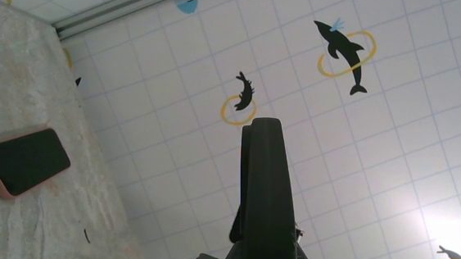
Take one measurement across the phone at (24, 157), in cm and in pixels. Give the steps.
Physical size ≈ 7.0 cm
Edge pixels: (14, 138), (38, 184)
Size in pixels = √((38 − 14)² + (184 − 138)²) = 52 px
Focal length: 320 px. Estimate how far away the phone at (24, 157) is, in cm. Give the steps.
Distance = focal length × physical size / size in pixels = 320 × 7.0 / 52 = 43.1 cm
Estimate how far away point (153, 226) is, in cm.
74.9
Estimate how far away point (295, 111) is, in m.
0.722
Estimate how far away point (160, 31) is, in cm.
70.5
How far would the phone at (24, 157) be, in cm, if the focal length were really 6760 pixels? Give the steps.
Distance = focal length × physical size / size in pixels = 6760 × 7.0 / 52 = 910.0 cm
